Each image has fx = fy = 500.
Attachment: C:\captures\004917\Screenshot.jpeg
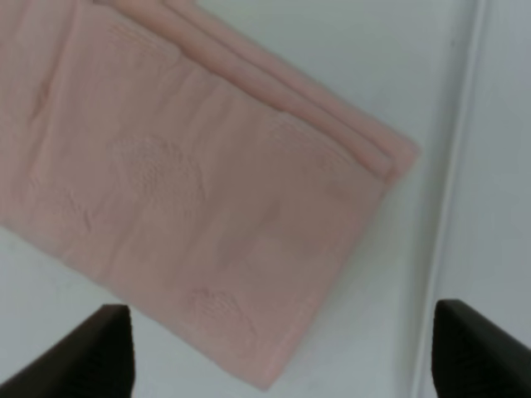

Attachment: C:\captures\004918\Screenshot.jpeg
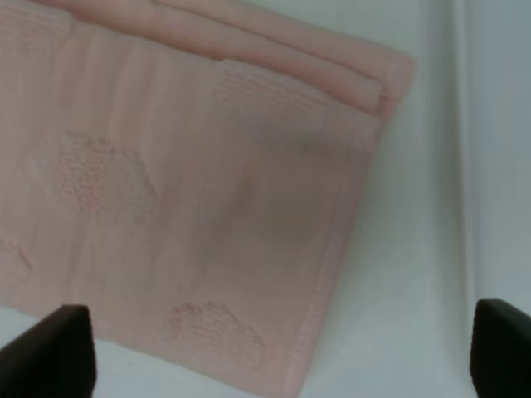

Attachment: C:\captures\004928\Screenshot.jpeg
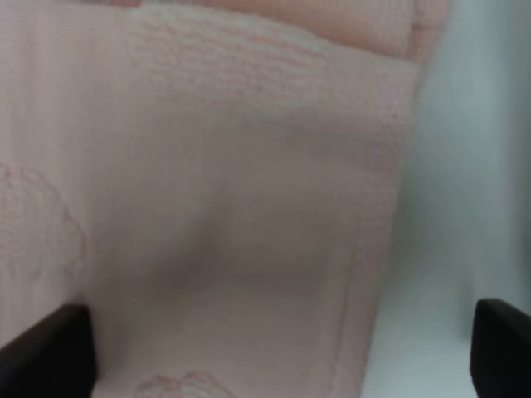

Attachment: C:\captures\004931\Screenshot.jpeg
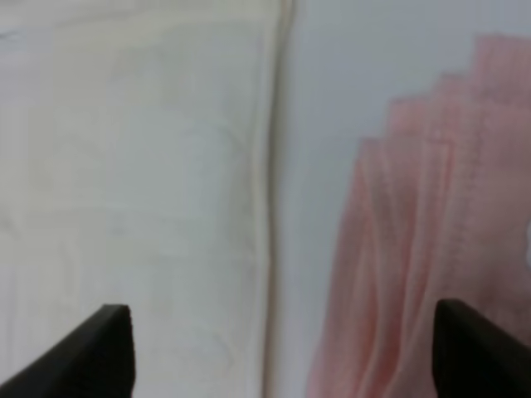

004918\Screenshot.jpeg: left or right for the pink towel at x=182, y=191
Left
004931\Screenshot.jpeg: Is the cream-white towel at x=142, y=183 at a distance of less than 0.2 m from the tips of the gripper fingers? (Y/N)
Y
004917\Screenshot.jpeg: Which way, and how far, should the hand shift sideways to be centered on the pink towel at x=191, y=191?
0.032 m to the left
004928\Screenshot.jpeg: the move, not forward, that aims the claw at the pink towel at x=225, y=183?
0.012 m to the left and 0.035 m up
